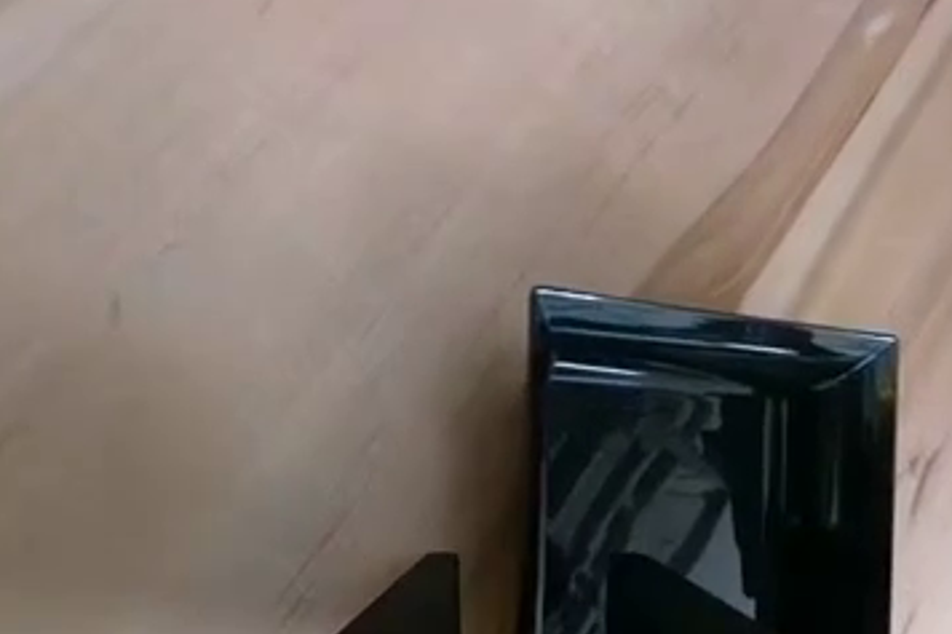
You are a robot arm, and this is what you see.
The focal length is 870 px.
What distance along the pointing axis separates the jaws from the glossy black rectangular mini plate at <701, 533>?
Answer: 1.9 cm.
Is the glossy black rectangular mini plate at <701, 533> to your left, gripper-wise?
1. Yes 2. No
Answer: 2.
